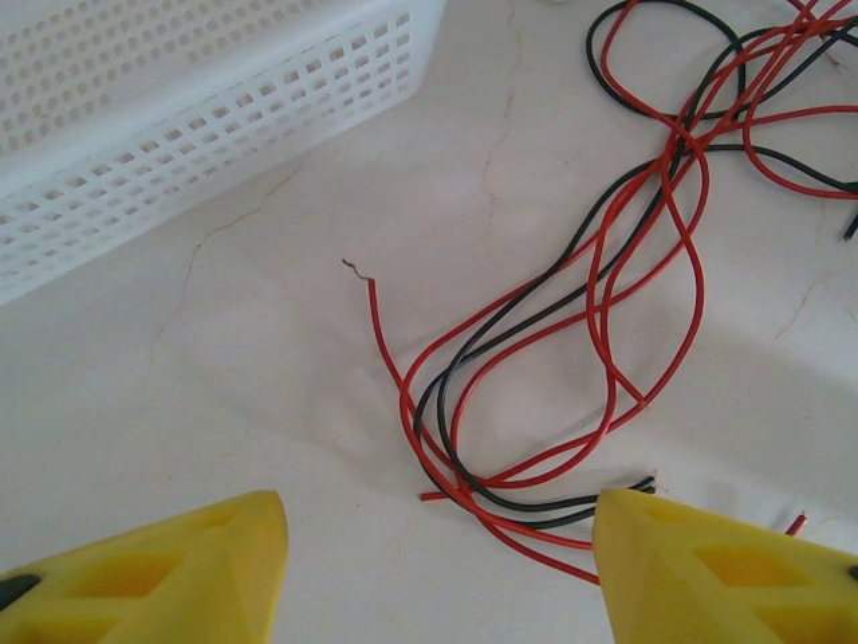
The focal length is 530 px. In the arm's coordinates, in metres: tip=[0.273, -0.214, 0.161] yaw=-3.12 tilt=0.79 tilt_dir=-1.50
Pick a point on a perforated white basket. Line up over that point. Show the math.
Perforated white basket: at (141, 106)
Where the gripper would land: (457, 512)
Error right in the picture: about -0.100 m
Error up in the picture: about 0.130 m
Picture right, in the arm's axes = (cos(yaw), sin(yaw)) = (cos(-3.12), sin(-3.12)) = (-1.000, -0.022)
Picture up, in the arm's axes = (-sin(yaw), cos(yaw)) = (0.022, -1.000)
Move = error right * picture right + error up * picture up = -0.100 * (-1.000, -0.022) + 0.130 * (0.022, -1.000) = (0.103, -0.128) m
New position = tip + move = (0.273, -0.214) + (0.103, -0.128) = (0.376, -0.342) m
Distance to move = sqrt(0.103^2 + (-0.128)^2) = 0.164 m
Lined up before the move (within 0.02 m)? 0.164 >= 0.02, so no
